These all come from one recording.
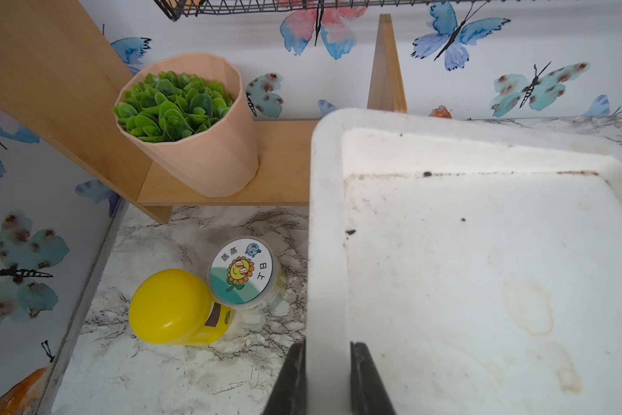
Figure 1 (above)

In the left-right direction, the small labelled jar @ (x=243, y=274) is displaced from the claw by 95 millimetres to the left.
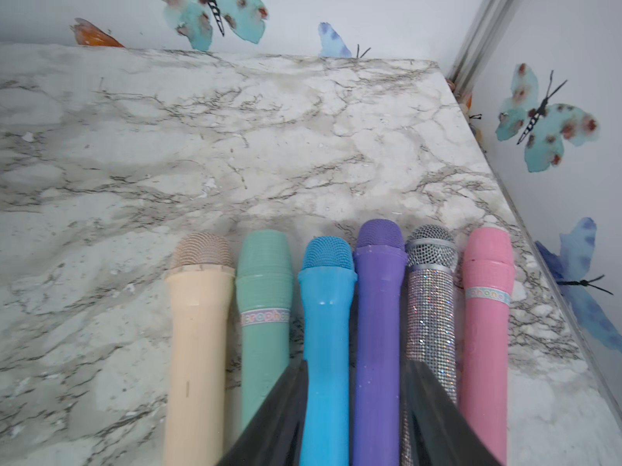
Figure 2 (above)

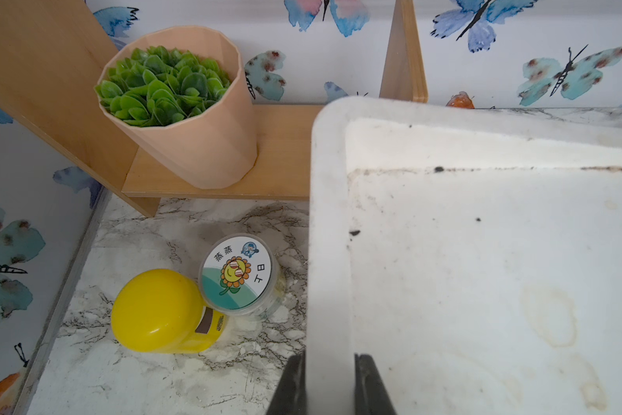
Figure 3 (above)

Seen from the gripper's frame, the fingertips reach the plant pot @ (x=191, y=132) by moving 118 millimetres to the left, 45 millimetres up and 175 millimetres forward.
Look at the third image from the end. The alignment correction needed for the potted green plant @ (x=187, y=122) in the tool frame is 137 millimetres to the left and 59 millimetres up.
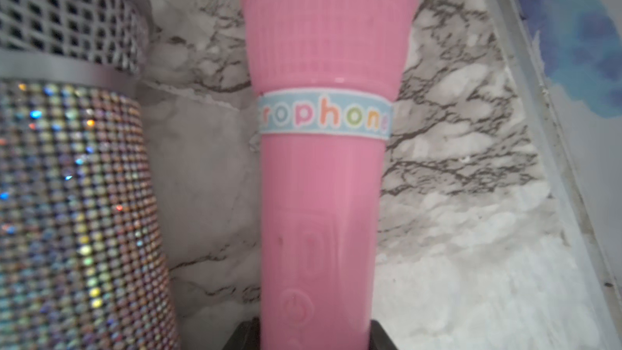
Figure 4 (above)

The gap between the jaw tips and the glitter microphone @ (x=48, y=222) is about 81 millimetres.
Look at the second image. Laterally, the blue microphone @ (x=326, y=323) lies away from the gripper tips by 18 millimetres to the left.
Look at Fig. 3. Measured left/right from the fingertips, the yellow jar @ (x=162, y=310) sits 150 millimetres to the left.
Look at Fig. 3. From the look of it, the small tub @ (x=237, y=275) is 281 millimetres from the camera.
